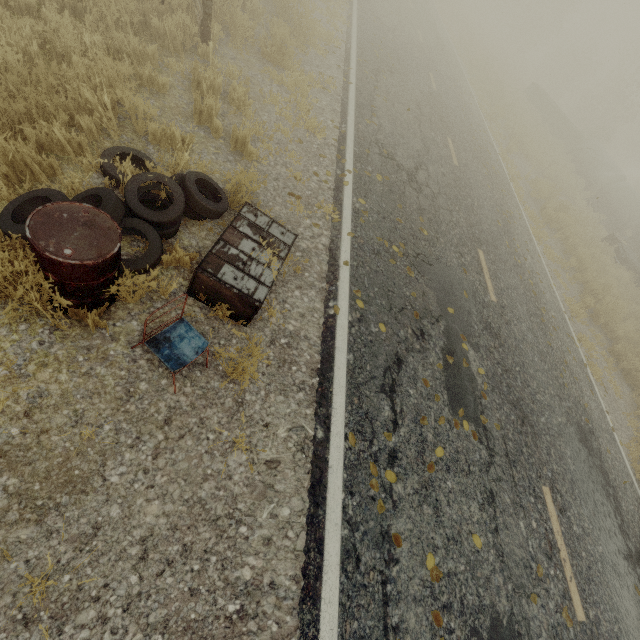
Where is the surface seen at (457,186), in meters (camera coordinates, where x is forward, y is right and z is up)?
(8.68, 3.73, 3.62)

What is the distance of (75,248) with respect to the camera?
7.80 feet

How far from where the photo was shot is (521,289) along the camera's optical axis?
7789mm

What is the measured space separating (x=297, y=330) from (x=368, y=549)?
2464 millimetres

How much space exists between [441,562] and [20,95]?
22.0 ft

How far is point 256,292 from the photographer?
3.45 meters

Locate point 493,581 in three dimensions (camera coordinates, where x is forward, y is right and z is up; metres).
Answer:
(3.63, 1.97, -2.97)

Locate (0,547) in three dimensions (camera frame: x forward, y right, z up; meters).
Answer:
(2.03, -2.03, -1.44)

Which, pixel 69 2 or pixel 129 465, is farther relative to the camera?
pixel 69 2

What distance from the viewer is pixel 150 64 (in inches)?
183

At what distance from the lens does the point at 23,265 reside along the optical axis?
7.92 feet

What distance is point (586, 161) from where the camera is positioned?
70.9ft

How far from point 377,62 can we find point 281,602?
13.2 metres

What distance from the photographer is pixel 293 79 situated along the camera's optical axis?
282 inches

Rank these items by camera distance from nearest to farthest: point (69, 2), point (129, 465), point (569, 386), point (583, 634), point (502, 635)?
1. point (129, 465)
2. point (502, 635)
3. point (583, 634)
4. point (69, 2)
5. point (569, 386)

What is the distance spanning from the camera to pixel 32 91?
3.45 meters

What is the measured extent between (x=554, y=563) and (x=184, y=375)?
527 cm

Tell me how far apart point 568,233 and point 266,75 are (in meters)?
12.9

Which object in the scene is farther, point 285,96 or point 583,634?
point 285,96

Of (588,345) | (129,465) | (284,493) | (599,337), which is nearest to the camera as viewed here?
(129,465)

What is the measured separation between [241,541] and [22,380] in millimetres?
2249

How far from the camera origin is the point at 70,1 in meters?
4.60

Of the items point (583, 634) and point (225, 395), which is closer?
point (225, 395)
